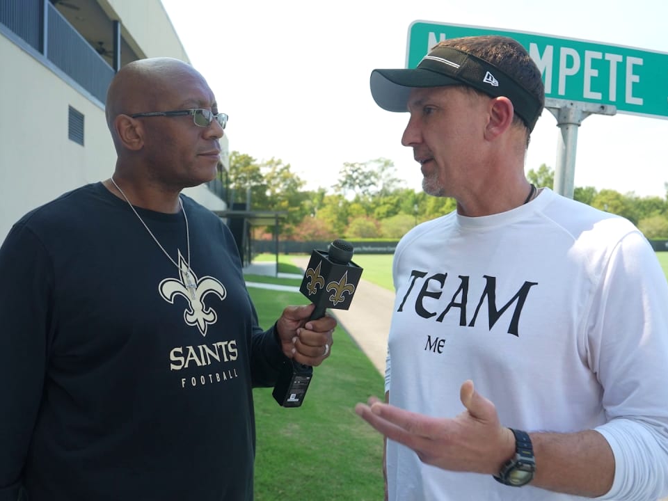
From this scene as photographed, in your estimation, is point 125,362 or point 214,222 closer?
point 125,362

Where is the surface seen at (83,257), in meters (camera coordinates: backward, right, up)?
(-1.85, -0.85, -0.02)

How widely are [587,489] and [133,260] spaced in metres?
1.56

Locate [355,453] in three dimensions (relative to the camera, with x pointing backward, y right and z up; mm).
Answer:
(-4930, 186, -1806)

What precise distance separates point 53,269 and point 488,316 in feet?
4.68

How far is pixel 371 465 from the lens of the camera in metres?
4.72

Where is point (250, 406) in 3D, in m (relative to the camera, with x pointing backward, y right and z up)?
(-2.26, -0.35, -0.64)

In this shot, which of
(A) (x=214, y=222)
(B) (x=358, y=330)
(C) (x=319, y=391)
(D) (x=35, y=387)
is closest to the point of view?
(D) (x=35, y=387)

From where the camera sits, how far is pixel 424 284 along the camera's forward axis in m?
2.08

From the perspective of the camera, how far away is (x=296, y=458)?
4655mm

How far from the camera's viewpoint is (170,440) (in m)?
1.87

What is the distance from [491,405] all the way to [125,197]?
1576 mm

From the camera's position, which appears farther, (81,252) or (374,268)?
(374,268)

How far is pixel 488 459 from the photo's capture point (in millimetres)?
1278

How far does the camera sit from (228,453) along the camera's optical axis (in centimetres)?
201

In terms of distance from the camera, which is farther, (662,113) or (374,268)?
(374,268)

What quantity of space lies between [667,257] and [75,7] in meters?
58.0

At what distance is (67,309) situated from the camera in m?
1.79

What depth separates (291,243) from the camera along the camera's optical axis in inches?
2666

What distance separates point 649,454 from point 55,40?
1186cm

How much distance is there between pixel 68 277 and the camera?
1.80m

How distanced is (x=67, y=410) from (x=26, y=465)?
0.78ft

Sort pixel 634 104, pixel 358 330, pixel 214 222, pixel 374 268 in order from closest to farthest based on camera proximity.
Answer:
pixel 214 222
pixel 634 104
pixel 358 330
pixel 374 268
